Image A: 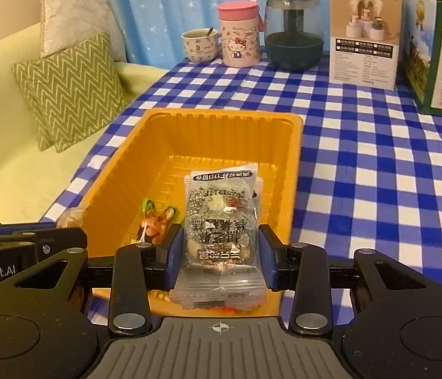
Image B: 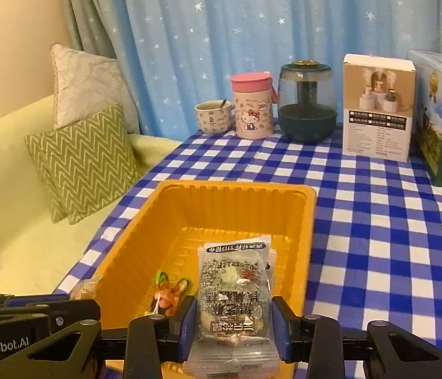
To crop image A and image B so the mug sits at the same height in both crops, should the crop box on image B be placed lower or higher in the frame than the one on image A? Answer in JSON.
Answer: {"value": "lower"}
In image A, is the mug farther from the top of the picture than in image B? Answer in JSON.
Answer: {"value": "no"}
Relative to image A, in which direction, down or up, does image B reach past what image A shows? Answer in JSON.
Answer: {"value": "up"}
